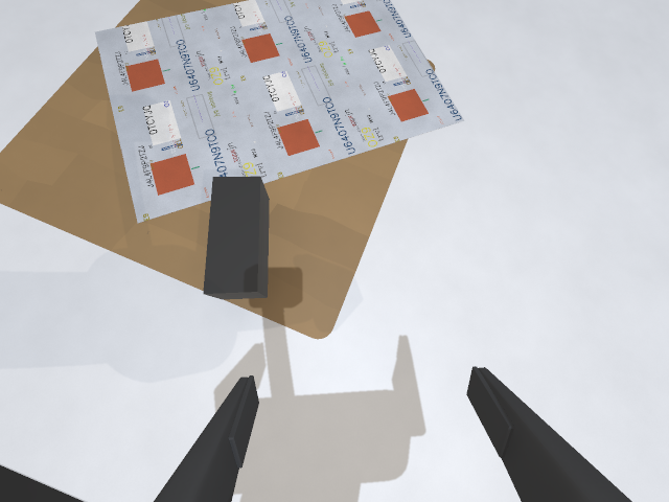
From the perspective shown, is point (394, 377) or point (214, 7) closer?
point (394, 377)

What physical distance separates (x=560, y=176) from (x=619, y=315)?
124 millimetres

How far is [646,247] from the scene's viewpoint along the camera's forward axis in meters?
0.228

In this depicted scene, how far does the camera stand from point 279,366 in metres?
0.187

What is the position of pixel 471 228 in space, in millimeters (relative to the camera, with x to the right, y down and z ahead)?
(114, -19, 224)

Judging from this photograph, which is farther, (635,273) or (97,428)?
(635,273)

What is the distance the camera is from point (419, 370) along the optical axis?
19.1 centimetres

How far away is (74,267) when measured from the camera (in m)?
0.198

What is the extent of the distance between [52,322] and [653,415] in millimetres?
428

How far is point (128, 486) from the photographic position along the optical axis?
16.4 cm

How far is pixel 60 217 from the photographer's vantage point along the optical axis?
207 millimetres

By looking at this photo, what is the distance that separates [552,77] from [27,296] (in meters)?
0.495

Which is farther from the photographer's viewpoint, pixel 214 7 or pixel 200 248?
pixel 214 7

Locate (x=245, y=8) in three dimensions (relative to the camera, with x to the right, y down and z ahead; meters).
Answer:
(-0.092, -0.250, 0.278)

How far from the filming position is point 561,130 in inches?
10.14

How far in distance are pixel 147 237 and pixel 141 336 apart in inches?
2.86

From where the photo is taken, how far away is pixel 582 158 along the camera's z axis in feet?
0.820
